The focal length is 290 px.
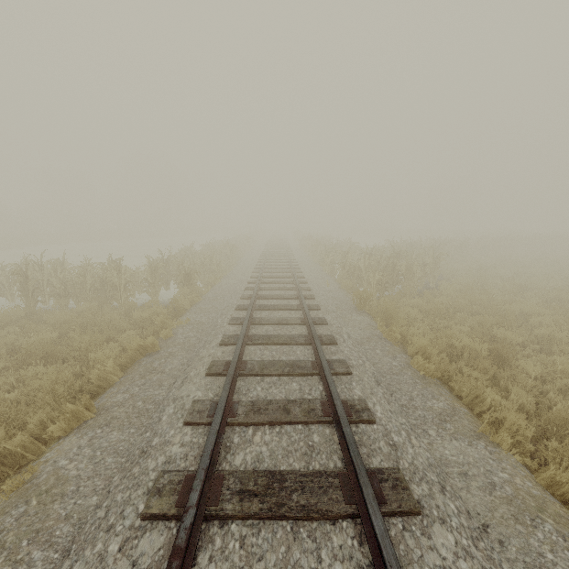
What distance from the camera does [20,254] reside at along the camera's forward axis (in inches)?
1214

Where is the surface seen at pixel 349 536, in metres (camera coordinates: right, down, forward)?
(0.55, 2.13, 2.45)

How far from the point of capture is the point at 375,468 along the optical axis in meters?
3.06

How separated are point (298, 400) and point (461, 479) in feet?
6.75

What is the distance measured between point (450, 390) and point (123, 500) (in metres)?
5.35

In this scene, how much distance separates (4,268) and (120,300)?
205 inches

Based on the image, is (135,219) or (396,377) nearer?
(396,377)

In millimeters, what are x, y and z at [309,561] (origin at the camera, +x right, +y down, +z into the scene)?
(192, 2159, 2267)

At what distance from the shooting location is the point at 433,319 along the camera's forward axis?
9194mm

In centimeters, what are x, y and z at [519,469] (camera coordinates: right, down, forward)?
(278, 219, 346)

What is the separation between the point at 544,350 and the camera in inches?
285

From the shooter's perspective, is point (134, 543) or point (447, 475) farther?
point (447, 475)

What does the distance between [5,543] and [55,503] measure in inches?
15.8

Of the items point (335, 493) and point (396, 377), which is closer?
point (335, 493)

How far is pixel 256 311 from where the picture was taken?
8.43 meters

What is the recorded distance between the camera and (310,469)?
3.11m

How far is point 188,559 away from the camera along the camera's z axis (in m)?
2.20

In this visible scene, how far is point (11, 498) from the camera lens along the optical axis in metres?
3.03

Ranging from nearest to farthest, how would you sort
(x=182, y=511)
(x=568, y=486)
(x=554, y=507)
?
(x=182, y=511) < (x=554, y=507) < (x=568, y=486)

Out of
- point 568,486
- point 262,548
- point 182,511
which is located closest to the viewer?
point 262,548

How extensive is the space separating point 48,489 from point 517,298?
549 inches
